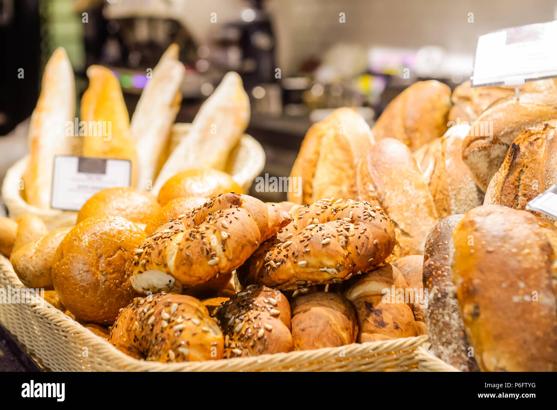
[request] The seeded bread roll at column 204, row 243: how wide? Reply in plain English.
[reply] Edge to edge, the seeded bread roll at column 204, row 243 spans 6.1 cm.
[request] Looking at the flour-dusted bread loaf at column 50, row 129, how wide is it? Reply in plain English.
[reply] For the flour-dusted bread loaf at column 50, row 129, the width is 7.2 cm.
[request] Compare the depth of the seeded bread roll at column 204, row 243 and the white price card at column 85, row 179. Which is farther? Reply in plain English.
[reply] Looking at the seeded bread roll at column 204, row 243 and the white price card at column 85, row 179, the one further back is the white price card.
[request] What's the camera's distance to the flour-dusted bread loaf at column 50, row 129? Reply in plain English.
[reply] Looking through the camera, the flour-dusted bread loaf at column 50, row 129 is about 91.5 cm away.
